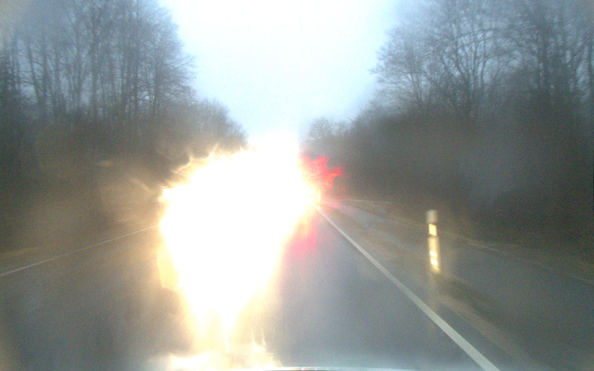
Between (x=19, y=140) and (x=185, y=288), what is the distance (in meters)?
29.3

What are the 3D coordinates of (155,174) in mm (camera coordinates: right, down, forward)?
(-13710, -678, 46836)

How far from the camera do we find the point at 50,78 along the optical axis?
1136 inches

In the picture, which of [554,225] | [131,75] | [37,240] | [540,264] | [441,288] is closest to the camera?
[441,288]

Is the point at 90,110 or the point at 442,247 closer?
the point at 442,247

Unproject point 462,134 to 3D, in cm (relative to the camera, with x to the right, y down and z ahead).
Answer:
(1092, -309, 3391)

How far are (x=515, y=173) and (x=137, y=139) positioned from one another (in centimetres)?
2189

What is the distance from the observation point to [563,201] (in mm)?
21524

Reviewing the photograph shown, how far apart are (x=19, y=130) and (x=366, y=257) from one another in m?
29.0

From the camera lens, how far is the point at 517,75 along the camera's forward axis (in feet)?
70.3

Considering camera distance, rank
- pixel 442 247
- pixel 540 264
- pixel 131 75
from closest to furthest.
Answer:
pixel 442 247
pixel 540 264
pixel 131 75

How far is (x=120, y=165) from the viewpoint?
39.4 metres

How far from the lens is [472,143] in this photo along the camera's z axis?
33960mm

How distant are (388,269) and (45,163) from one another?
83.7 ft

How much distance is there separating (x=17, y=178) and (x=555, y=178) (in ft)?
96.4

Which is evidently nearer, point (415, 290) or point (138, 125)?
point (415, 290)

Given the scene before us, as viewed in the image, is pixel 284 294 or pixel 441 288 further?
pixel 441 288

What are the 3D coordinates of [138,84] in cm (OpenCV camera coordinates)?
(-1038, -592, 3178)

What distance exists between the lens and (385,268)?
30.3ft

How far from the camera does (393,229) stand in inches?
355

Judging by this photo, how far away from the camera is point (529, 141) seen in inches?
823

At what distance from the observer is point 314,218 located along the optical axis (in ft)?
77.9

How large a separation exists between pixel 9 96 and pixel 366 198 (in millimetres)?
41197
